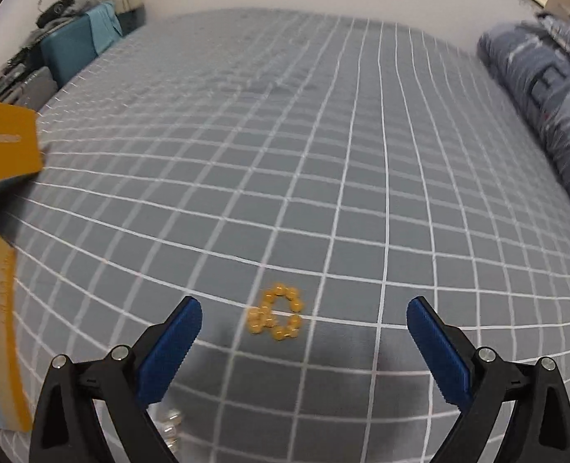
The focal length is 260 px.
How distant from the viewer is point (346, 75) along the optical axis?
17.66 inches

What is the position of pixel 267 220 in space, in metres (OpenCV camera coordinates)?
(-0.016, -0.010, 0.231)

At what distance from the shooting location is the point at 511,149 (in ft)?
1.157

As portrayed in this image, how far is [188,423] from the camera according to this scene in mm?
128

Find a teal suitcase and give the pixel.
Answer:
(73, 47)

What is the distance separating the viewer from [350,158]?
0.290m

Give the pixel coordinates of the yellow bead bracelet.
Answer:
(276,313)

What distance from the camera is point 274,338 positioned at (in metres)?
0.168

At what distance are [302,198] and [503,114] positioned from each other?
0.651m

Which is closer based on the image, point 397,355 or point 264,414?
point 264,414

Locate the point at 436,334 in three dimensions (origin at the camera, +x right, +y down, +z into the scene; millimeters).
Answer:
(56, 39, 78)

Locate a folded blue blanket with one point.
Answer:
[561, 126]

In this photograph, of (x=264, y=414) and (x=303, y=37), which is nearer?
(x=264, y=414)

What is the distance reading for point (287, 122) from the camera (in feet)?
1.091

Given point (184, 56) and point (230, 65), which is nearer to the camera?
point (230, 65)

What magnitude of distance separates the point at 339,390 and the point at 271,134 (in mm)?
292

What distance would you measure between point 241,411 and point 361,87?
1.700 ft

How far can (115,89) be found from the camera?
1.458ft

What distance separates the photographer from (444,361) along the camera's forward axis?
0.222ft

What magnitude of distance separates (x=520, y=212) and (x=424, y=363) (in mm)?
282
